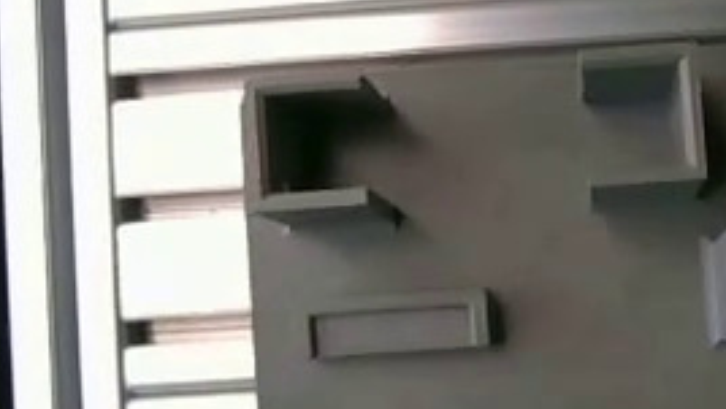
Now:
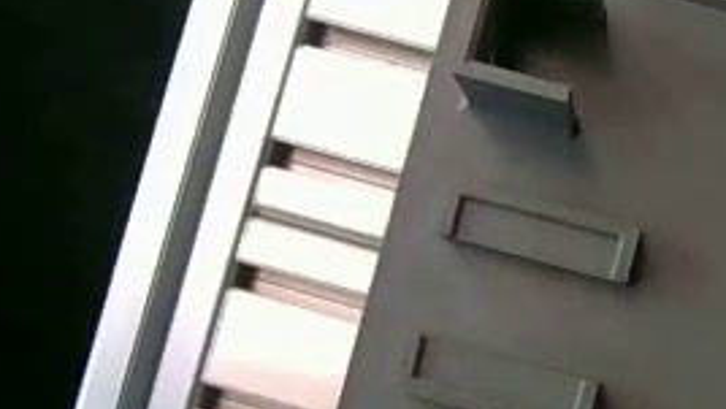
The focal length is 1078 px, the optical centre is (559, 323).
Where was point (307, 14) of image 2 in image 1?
[116, 194]
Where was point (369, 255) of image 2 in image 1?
[251, 398]
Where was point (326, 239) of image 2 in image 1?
[207, 396]
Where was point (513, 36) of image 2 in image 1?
[315, 148]
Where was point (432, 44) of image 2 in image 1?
[240, 183]
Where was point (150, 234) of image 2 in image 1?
out of view
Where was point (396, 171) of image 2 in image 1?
[249, 312]
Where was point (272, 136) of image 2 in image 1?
[123, 319]
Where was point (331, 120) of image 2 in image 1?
[175, 284]
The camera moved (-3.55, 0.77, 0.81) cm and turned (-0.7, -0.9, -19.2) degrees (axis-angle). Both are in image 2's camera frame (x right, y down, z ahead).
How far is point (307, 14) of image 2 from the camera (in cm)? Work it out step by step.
In image 1: (116, 194)
Lens distortion: small
With the camera's turn undone = (116, 194) rotated by (0.7, 0.9, 19.2) degrees = (203, 46)
Shift in x = 203 − 307 = -104 px
Pixels from centre = 203 − 559 = -356 px
Depth = (focal length × move right − pixels from centre × move ahead) ÷ shift = (1078 × (-3.55) − (-356) × 0.81) ÷ (-104) = (-3826.9 − (-288.36)) ÷ (-104) = -3538.54 ÷ (-104) = 34.0 cm
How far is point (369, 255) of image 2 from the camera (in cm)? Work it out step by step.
In image 1: (251, 398)
Lens distortion: small
With the camera's turn undone = (251, 398) rotated by (0.7, 0.9, 19.2) degrees = (264, 283)
Shift in x = 264 − 369 = -105 px
Pixels from centre = 264 − 559 = -295 px
Depth = (focal length × move right − pixels from centre × move ahead) ÷ shift = (1078 × (-3.55) − (-295) × 0.81) ÷ (-105) = (-3826.9 − (-238.95)) ÷ (-105) = -3587.95 ÷ (-105) = 34.2 cm
